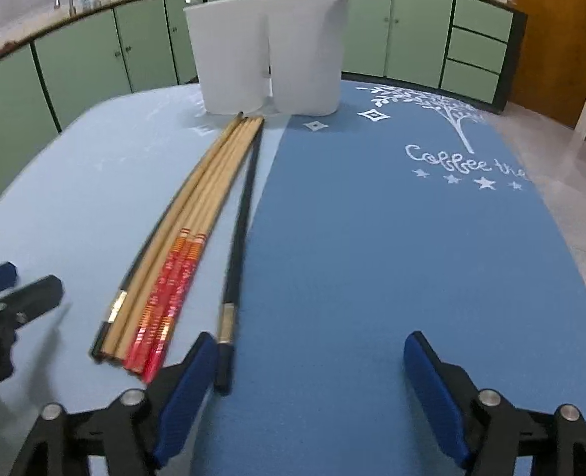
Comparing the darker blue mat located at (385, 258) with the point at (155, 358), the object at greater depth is the darker blue mat located at (385, 258).
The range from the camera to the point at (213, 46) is 0.241 m.
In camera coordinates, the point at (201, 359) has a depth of 0.097 m.
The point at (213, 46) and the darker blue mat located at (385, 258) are 0.243 m apart.
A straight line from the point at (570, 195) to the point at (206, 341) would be 1.691 m long.
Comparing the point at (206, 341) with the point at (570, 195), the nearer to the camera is the point at (206, 341).
